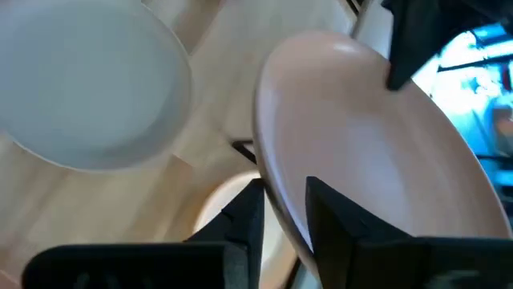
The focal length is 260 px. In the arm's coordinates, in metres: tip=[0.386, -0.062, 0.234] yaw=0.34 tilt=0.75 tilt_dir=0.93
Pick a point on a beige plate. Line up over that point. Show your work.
Beige plate: pixel (361, 136)
Going straight down, the gripper lands at: (142, 165)
Error right in the image ≈ 0.096 m
Error up in the image ≈ 0.028 m
Image right, in the arm's axes = (cos(yaw), sin(yaw)) = (cos(0.34), sin(0.34)) = (0.943, 0.333)
Image up, in the arm's axes = (-sin(yaw), cos(yaw)) = (-0.333, 0.943)
Move = error right × image right + error up × image up = 0.096 × (0.943, 0.333) + 0.028 × (-0.333, 0.943) = (0.081, 0.058) m
Target = tip + move = (0.386, -0.062) + (0.081, 0.058) = (0.467, -0.004) m
Length of the move = √(0.081² + 0.058²) = 0.100 m
Lined up before the move (within 0.02 m)? 0.100 ≥ 0.02, so no
